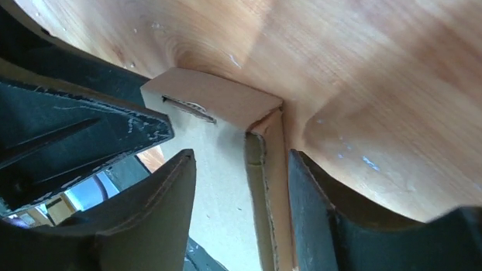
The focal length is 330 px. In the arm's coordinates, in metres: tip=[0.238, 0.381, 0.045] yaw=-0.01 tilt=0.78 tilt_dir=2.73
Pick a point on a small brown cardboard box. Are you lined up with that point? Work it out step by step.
Small brown cardboard box: pixel (225, 115)
Spot straight below the gripper: (233, 152)
Error right in the picture ≈ -0.007 m
Error up in the picture ≈ 0.016 m
Picture right, in the arm's axes = (cos(yaw), sin(yaw)) = (cos(-0.01), sin(-0.01)) = (1.000, -0.010)
Picture up, in the arm's axes = (-sin(yaw), cos(yaw)) = (0.010, 1.000)
Move = error right · picture right + error up · picture up = -0.007 · (1.000, -0.010) + 0.016 · (0.010, 1.000) = (-0.007, 0.016) m
Target = tip + move = (0.238, 0.381) + (-0.007, 0.016) = (0.231, 0.397) m
Length of the move = √((-0.007)² + 0.016²) = 0.017 m
Lined up (within 0.02 m)? 0.017 < 0.02, so yes
